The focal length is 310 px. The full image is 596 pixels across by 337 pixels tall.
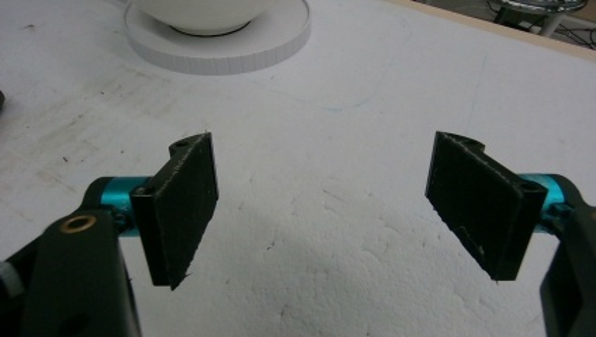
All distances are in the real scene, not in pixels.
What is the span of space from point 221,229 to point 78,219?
0.294 feet

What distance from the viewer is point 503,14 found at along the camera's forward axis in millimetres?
895

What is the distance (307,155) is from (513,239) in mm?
125

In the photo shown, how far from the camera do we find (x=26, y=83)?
22.0 centimetres

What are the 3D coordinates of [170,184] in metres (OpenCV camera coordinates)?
(-0.033, 0.004, 0.078)

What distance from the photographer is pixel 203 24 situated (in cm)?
22.7

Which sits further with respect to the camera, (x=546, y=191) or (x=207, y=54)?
(x=207, y=54)

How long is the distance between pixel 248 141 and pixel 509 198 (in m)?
0.147

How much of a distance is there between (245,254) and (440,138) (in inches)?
3.93

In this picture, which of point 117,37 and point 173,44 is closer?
point 173,44

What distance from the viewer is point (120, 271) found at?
0.054 metres

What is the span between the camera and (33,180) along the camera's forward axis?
0.168 metres

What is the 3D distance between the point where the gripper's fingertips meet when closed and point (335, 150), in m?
0.083

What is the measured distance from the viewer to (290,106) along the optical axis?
0.217m

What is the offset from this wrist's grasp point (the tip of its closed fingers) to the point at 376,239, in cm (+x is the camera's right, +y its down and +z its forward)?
(3.1, 3.0, 4.3)

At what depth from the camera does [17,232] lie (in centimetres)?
14.9

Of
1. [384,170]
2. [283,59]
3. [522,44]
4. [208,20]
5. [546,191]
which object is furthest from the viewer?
[522,44]

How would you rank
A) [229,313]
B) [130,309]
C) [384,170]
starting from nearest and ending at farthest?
[130,309] < [229,313] < [384,170]

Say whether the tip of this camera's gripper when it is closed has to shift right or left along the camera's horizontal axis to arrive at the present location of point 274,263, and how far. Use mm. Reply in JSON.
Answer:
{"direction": "left", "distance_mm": 20}

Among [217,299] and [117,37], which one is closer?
[217,299]

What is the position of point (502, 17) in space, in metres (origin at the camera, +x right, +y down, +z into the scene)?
(0.610, -0.449, 0.902)

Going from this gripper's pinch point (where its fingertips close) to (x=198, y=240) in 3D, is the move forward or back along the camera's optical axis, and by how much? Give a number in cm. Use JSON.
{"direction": "back", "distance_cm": 1.8}

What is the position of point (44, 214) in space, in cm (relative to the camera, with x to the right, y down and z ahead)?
(-13.0, 2.4, 15.5)

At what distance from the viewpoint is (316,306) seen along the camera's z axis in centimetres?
13.3

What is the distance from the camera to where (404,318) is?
132mm

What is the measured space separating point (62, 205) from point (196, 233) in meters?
0.114
